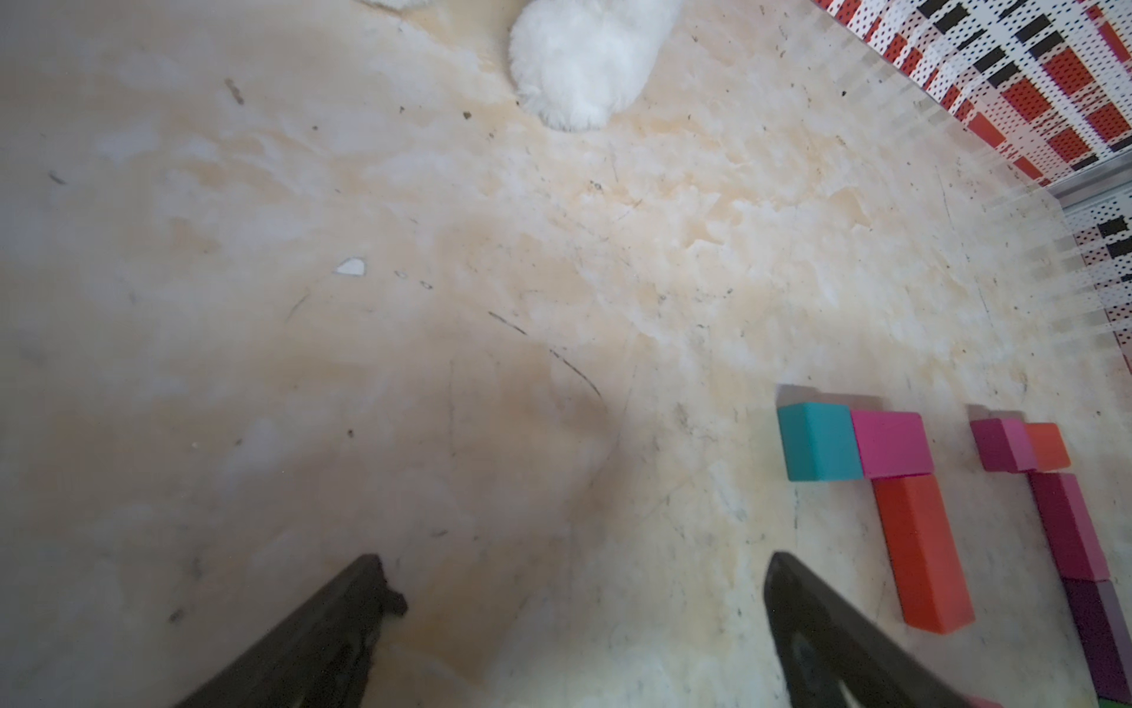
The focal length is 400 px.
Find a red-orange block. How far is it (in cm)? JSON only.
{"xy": [933, 593], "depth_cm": 17.2}
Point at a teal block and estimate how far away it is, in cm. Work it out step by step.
Pixel: (819, 441)
Edge pixels: (784, 449), (855, 437)
Size in pixels = √((855 − 784)² + (449 − 437)²) = 72 px
Actual size ≈ 3.2 cm
Depth = focal length × actual size / size in pixels = 400 × 3.2 / 72 = 17.8 cm
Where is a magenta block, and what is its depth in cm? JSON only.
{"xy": [890, 433], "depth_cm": 18.8}
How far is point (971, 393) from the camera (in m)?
0.269
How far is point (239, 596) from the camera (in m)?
0.088
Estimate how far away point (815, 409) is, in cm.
16.8
